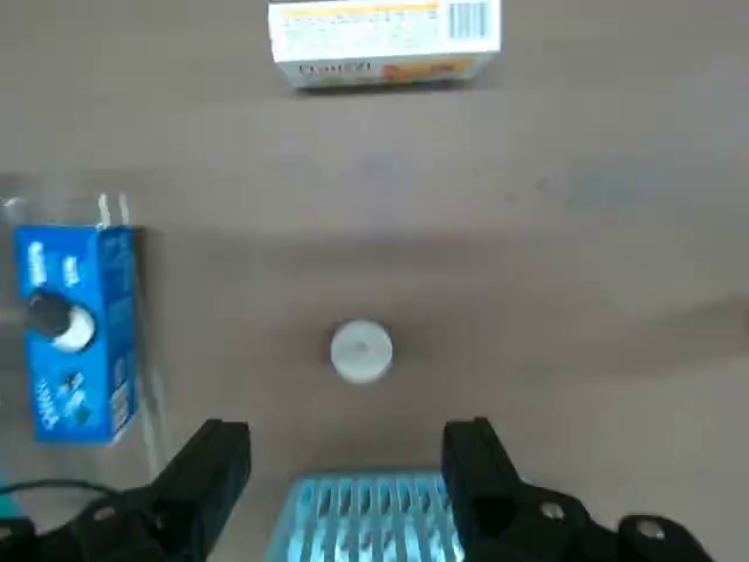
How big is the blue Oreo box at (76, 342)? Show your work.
Physical size ≈ 17.8 cm
Edges: (73, 226), (80, 443)
Apparent size = √((80 − 73)² + (443 − 226)²) = 217 px
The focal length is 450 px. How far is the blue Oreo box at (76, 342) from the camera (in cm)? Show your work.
Distance from the camera = focal length × physical size / apparent size = 450 × 17.8 / 217 = 36.9 cm
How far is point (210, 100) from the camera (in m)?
0.40
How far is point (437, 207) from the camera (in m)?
0.42
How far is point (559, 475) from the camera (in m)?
0.48
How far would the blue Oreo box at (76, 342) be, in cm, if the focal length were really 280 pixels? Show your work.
Distance from the camera = focal length × physical size / apparent size = 280 × 17.8 / 217 = 23.0 cm
